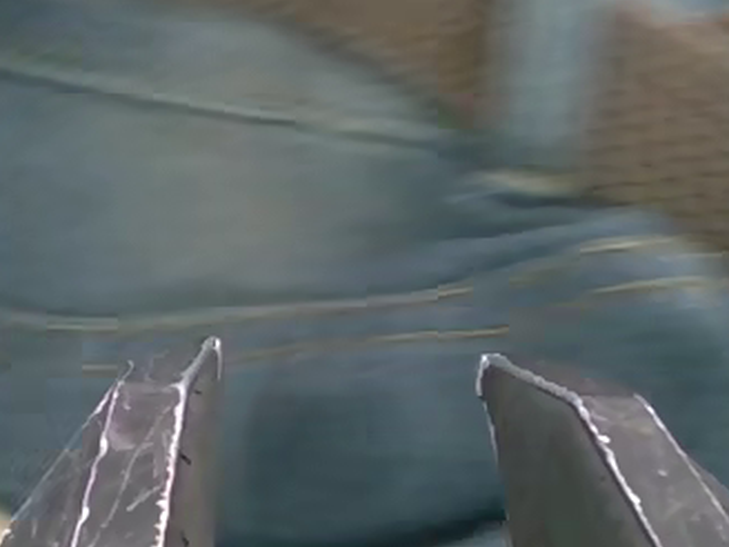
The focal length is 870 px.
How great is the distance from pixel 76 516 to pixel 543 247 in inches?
3.13

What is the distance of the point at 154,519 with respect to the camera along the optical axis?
6.3cm

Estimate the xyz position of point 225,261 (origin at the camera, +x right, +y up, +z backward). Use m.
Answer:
(-0.020, 0.002, -0.123)

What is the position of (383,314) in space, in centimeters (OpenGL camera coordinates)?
(0.2, -0.6, -12.2)

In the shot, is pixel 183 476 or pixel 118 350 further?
pixel 118 350

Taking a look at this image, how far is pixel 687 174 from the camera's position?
12.4cm

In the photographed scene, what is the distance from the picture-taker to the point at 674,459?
72 millimetres

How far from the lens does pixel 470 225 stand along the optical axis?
0.127 meters

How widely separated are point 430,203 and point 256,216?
0.082ft

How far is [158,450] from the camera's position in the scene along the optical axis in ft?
0.225

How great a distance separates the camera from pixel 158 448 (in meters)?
0.069

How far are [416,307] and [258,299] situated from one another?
0.022 metres

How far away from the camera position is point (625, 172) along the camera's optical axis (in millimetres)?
126

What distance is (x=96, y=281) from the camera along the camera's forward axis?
0.120 metres

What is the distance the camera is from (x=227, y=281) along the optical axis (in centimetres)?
12.3

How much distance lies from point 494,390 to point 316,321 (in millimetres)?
34

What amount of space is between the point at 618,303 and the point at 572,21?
4.1 centimetres

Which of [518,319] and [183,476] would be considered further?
[518,319]

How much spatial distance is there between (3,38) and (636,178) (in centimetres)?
8.9

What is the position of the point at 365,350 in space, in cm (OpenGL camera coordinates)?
(0.0, -1.1, -12.0)

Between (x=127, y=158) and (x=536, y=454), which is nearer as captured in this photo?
(x=536, y=454)
